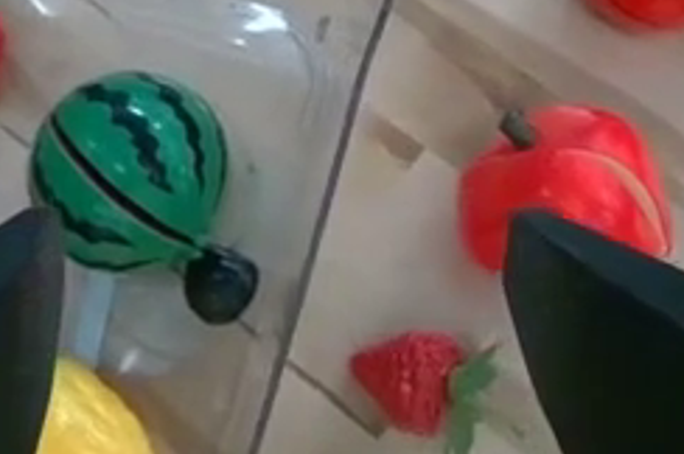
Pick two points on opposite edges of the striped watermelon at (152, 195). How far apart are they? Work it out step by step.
Physical span ≈ 5.7 cm
Edges: (117, 271), (199, 96)
Span in pixels = √((199 - 117)² + (271 - 96)²) = 193 px
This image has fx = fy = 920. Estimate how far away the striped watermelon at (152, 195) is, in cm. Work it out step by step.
Depth = focal length × physical span / span in pixels = 920 × 5.7 / 193 = 27.2 cm
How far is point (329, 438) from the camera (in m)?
0.292
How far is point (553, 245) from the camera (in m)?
0.095
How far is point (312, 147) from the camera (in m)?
0.321
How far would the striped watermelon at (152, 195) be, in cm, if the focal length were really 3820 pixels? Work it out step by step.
Depth = focal length × physical span / span in pixels = 3820 × 5.7 / 193 = 112.8 cm
